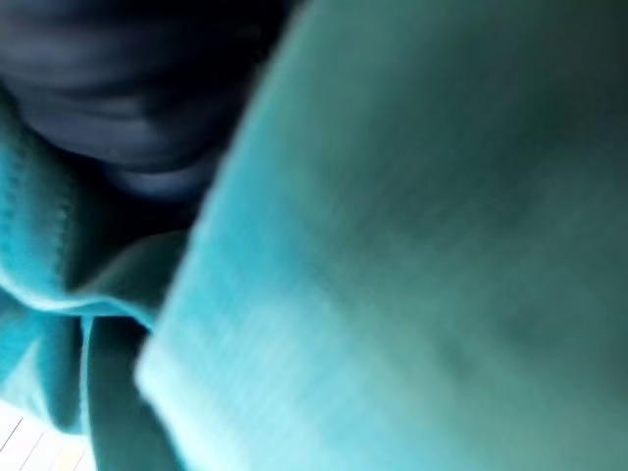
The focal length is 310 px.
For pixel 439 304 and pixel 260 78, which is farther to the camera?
pixel 439 304

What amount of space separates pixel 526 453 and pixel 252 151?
103mm

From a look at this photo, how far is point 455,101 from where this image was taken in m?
0.070

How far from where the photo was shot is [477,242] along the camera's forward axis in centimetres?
7.4

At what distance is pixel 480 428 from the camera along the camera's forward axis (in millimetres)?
77

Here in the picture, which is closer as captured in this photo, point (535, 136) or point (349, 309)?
point (535, 136)

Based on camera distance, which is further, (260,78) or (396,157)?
(396,157)

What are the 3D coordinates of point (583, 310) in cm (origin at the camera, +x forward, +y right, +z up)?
(6.6, 6.1, -1.3)

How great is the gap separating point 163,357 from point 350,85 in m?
0.076

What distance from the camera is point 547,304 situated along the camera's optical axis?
6.9cm

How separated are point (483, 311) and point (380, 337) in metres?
0.026

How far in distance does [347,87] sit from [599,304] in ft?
0.240

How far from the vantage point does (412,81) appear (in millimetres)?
69

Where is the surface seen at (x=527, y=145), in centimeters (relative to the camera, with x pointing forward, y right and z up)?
(6.7, 5.0, 2.3)

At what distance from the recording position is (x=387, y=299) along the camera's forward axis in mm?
83

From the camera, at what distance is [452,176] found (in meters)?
0.074

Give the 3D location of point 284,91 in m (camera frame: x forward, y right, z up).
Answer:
(0.080, -0.004, 0.041)

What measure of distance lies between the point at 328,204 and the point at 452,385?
57 mm

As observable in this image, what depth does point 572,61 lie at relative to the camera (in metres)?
0.043

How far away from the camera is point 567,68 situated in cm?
4.3

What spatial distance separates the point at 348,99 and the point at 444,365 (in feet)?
0.236
